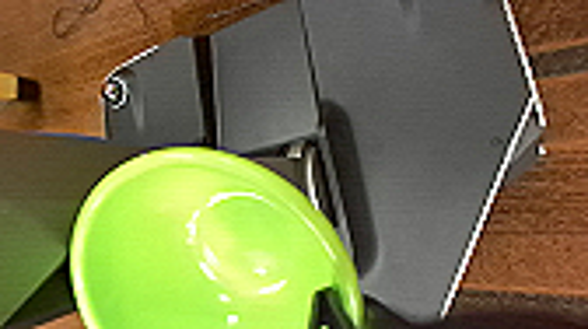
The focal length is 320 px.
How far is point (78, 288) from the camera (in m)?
0.139
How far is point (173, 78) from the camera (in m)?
0.533
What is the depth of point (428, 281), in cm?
34.7
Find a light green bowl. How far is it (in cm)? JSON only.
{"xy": [208, 250], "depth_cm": 14.8}
